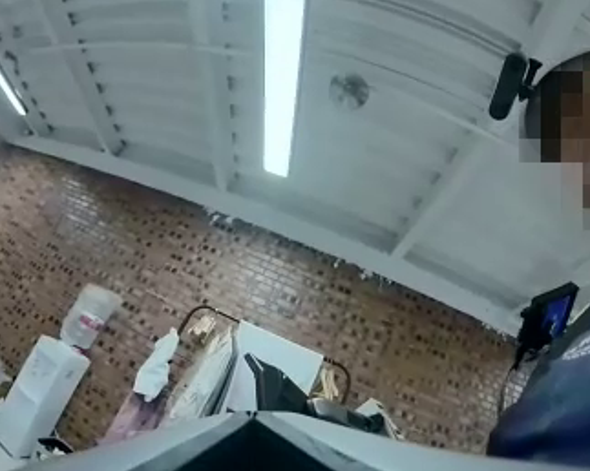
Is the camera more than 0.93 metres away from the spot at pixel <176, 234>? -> yes
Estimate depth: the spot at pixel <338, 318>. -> 2.08 metres
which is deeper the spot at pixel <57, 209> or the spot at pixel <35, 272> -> the spot at pixel <57, 209>
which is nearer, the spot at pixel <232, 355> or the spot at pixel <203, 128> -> the spot at pixel <232, 355>
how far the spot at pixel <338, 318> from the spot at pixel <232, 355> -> 1.04 metres
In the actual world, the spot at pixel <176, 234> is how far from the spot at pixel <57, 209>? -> 1.46 metres
